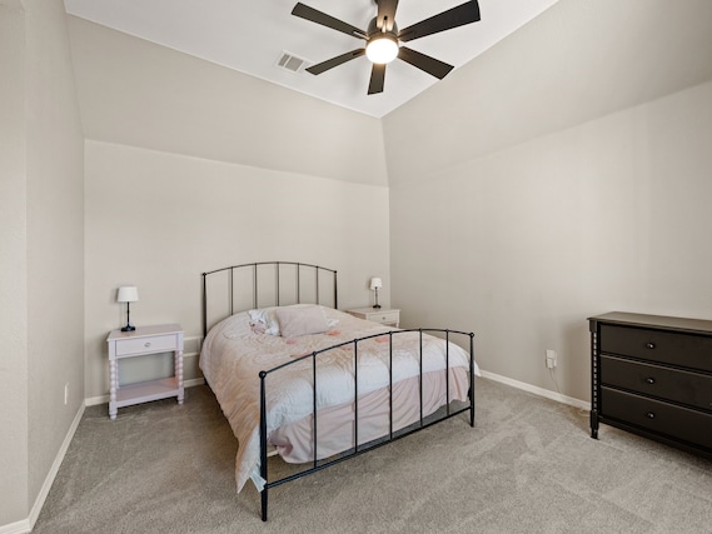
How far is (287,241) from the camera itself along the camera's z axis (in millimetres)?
4408

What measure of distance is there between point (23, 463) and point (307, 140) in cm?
374

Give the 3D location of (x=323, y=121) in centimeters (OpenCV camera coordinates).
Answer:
(-40, -179, 402)

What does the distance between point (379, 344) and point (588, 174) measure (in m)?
2.47

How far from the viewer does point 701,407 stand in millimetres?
2109

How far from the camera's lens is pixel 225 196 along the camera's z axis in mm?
3956

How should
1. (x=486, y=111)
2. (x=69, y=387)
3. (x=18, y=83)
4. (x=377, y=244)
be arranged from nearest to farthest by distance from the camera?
(x=18, y=83) < (x=69, y=387) < (x=486, y=111) < (x=377, y=244)

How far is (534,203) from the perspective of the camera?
344 cm

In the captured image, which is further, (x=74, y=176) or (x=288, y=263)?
(x=288, y=263)

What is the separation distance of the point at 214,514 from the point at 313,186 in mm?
3769

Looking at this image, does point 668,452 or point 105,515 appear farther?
point 668,452

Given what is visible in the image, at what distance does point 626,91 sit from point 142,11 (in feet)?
12.6

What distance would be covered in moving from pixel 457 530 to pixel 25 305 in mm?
2526

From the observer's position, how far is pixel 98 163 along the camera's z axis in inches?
129

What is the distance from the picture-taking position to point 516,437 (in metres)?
2.61

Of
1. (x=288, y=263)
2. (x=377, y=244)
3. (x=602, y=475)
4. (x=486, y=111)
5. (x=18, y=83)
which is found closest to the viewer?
(x=18, y=83)

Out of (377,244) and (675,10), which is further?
(377,244)

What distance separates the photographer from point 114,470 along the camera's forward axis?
219 centimetres

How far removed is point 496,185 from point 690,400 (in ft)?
8.18

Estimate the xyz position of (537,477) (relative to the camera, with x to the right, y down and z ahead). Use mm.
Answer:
(1170, 1355, 2128)

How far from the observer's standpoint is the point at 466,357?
282cm

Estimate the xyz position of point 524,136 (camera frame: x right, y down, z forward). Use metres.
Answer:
(1.76, -1.36, 3.43)

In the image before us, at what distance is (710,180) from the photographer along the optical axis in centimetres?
242
